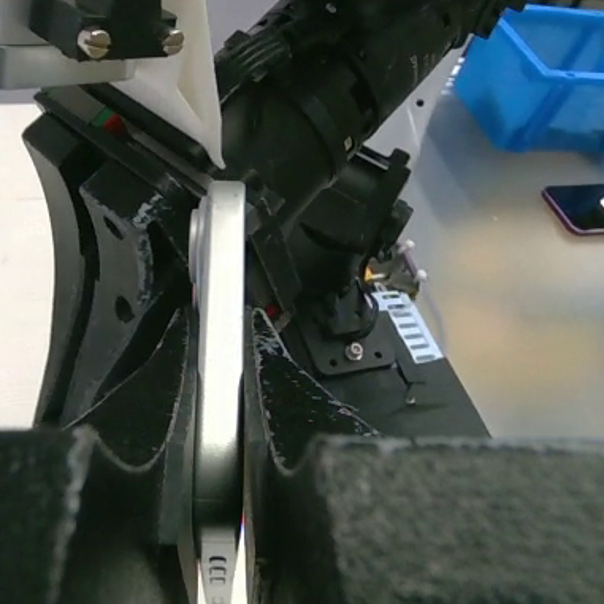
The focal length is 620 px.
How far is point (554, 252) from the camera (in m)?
0.628
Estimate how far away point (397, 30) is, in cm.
19.4
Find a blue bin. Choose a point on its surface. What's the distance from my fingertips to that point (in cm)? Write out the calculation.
Where the fingertips would meet: pixel (223, 322), depth ≈ 14.9 cm
Blue bin: pixel (546, 86), depth ≈ 65.1 cm
Ahead = object depth − fingertip depth = 65.1 − 14.9 = 50.2 cm
Right of the fingertips ≈ 33.4 cm
Down from the fingertips ≈ -19.0 cm
Distance = √(ahead² + right² + down²) = √(50.2² + 33.4² + (-19.0)²) = 63.2 cm
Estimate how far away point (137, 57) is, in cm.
12.6
